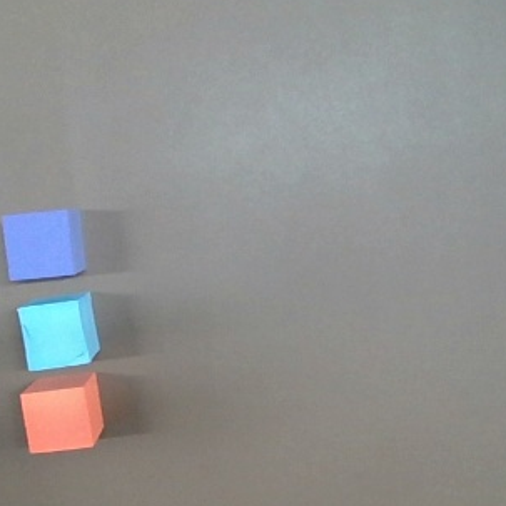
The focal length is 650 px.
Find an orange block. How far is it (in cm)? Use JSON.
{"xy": [60, 413], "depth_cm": 61.3}
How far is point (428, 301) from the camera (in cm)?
65.3
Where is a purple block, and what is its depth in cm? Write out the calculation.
Position in the image: (44, 246)
Edges: (41, 212), (47, 279)
Size in pixels = sqrt((47 - 41)**2 + (279 - 212)**2) = 67 px
True size ~ 6.1 cm
Distance = focal length * true size / size in pixels = 650 * 6.1 / 67 = 59.2 cm
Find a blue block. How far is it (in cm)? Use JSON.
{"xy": [57, 333], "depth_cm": 60.1}
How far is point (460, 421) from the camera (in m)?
0.671
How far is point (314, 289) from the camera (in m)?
0.653
